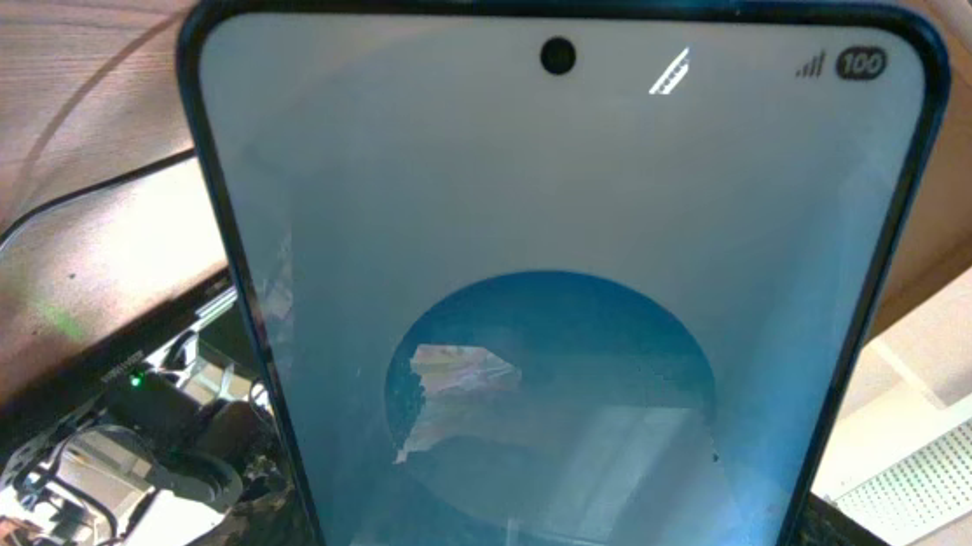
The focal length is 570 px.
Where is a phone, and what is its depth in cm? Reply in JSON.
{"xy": [562, 199], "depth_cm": 6.2}
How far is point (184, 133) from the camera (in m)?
0.336
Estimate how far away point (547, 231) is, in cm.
6.3
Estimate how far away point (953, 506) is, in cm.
262.8
